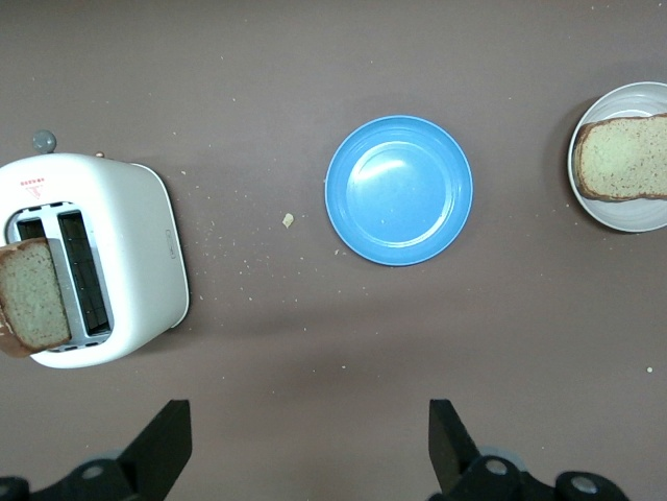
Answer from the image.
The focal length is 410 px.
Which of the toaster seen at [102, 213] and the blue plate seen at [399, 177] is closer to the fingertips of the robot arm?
the toaster

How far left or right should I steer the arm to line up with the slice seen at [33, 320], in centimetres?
left by 27.2 cm

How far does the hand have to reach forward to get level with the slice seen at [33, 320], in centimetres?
20.7 cm

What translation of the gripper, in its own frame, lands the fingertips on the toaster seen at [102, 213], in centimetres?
left by 22.6 cm / up by 8.3 cm / forward by 24.7 cm

